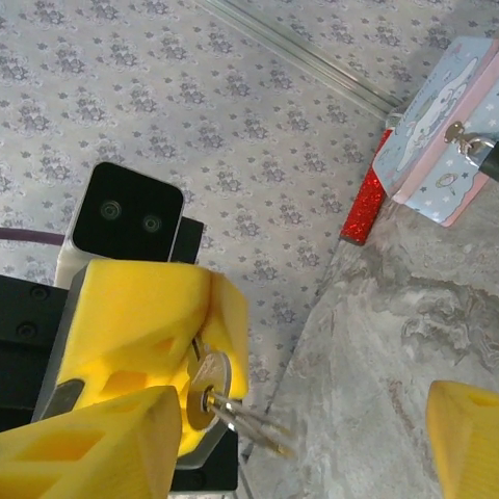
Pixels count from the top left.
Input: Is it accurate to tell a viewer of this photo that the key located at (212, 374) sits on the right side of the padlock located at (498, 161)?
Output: no
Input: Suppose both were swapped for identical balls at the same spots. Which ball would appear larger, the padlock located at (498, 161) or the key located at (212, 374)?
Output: the key
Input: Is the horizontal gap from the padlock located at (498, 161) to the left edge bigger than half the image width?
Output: yes
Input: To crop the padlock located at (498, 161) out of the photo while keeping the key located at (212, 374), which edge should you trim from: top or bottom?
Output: top
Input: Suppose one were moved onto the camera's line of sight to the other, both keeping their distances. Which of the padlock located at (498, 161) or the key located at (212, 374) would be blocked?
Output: the padlock
